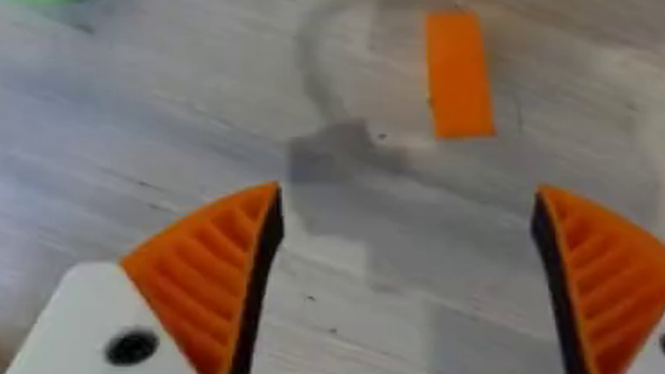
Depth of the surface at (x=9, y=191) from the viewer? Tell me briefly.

32.9 centimetres.

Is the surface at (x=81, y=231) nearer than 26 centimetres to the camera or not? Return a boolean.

false

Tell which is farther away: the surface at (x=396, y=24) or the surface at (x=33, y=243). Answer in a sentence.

The surface at (x=33, y=243) is farther.

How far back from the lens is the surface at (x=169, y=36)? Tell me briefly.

30.2 centimetres, roughly.

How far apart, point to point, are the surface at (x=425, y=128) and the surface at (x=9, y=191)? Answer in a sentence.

I'd say 20.0 centimetres.

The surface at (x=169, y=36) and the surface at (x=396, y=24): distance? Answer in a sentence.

I get 10.2 centimetres.

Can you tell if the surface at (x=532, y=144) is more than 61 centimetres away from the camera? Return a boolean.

false

